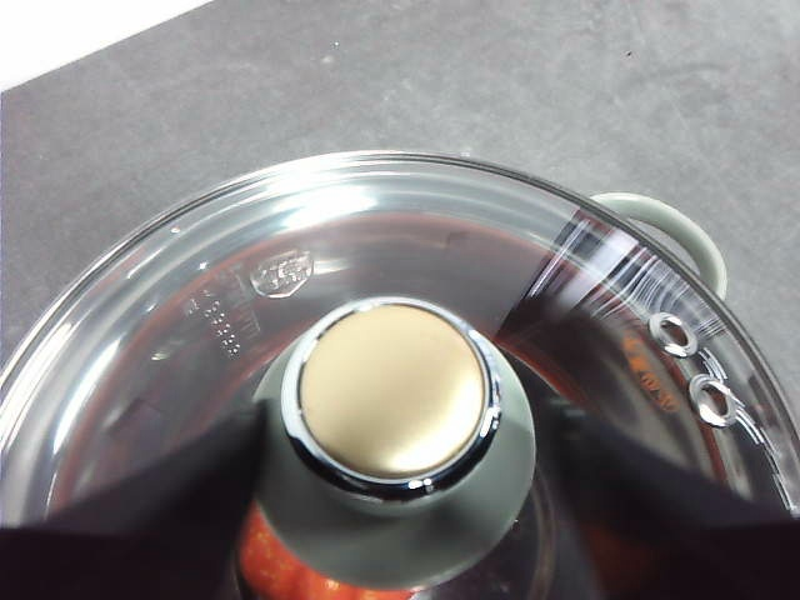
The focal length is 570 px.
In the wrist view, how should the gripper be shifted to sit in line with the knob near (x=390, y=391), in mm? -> Left by 4 millimetres, then up by 10 millimetres.
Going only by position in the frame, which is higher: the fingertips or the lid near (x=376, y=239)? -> The lid near (x=376, y=239).
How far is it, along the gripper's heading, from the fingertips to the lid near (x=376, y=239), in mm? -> 103 millimetres.
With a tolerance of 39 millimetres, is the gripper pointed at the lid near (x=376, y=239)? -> Yes.
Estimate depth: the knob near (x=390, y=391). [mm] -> 124 millimetres.
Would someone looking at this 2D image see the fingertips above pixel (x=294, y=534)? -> Yes.
